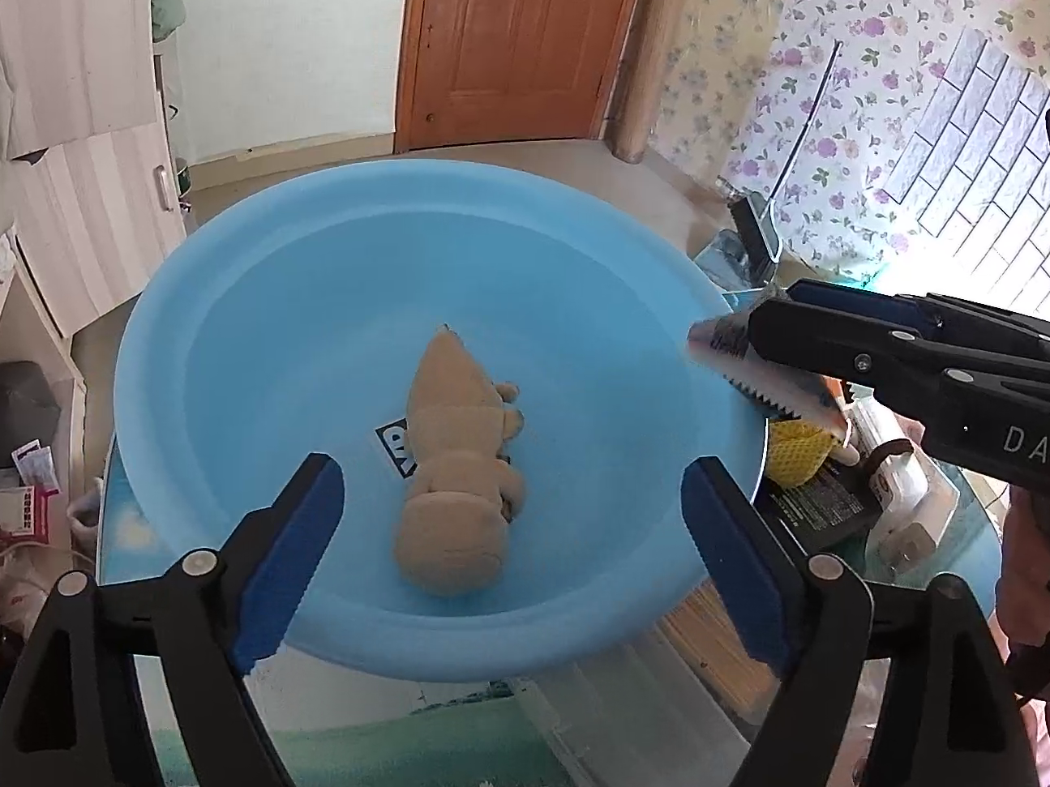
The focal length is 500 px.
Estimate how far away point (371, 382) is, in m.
0.25
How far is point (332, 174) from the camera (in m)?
0.24
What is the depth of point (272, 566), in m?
0.07
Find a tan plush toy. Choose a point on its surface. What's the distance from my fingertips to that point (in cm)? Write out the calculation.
Where the fingertips would meet: at (508, 456), depth ≈ 13.1 cm
Tan plush toy: at (455, 473), depth ≈ 17.4 cm
Forward = object depth − fingertip depth = 17.4 − 13.1 = 4.3 cm
Right of the fingertips ≈ -1.9 cm
Down from the fingertips ≈ 1.8 cm
Straight-line distance = √(forward² + right² + down²) = √(4.3² + (-1.9)² + 1.8²) = 5.0 cm
